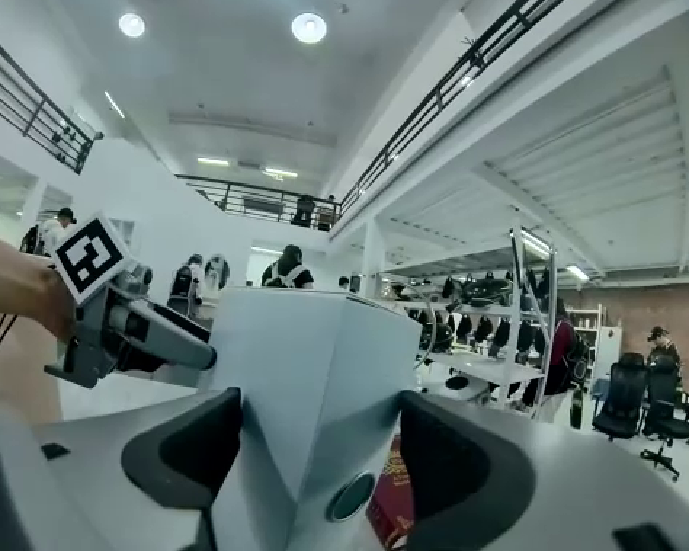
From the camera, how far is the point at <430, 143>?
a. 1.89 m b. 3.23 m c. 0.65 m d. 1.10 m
a

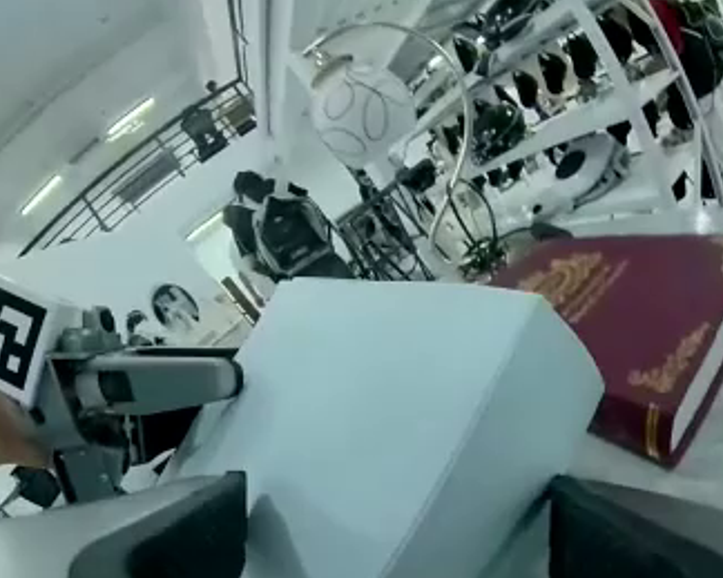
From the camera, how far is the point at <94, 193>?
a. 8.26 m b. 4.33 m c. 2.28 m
b

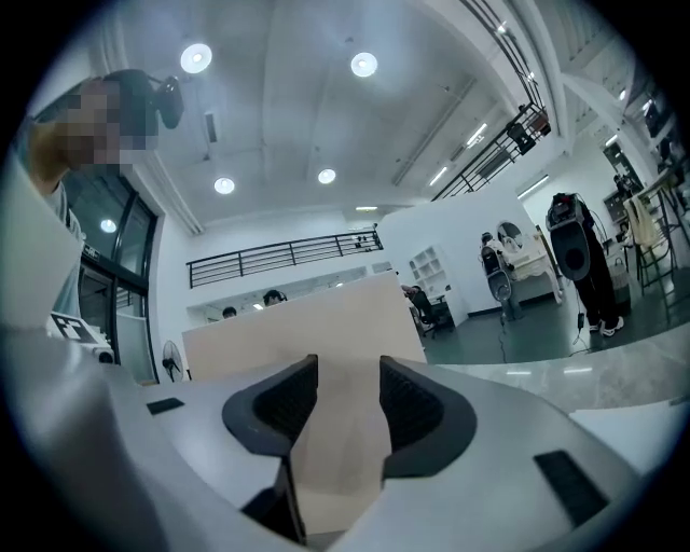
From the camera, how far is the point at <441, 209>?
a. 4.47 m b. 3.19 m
b

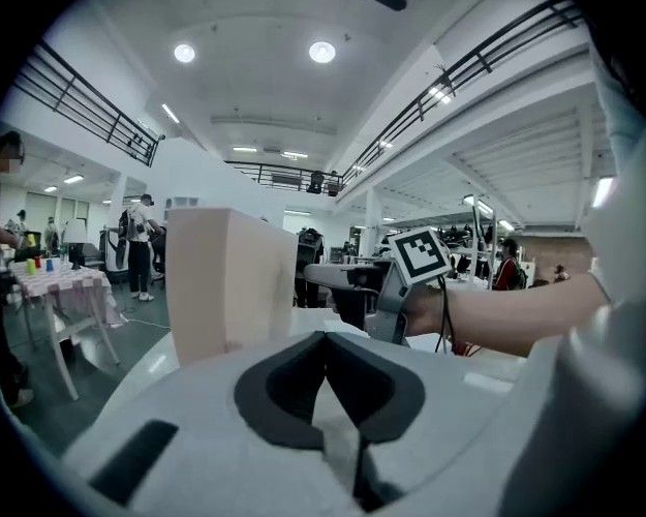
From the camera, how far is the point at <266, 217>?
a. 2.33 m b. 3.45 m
b

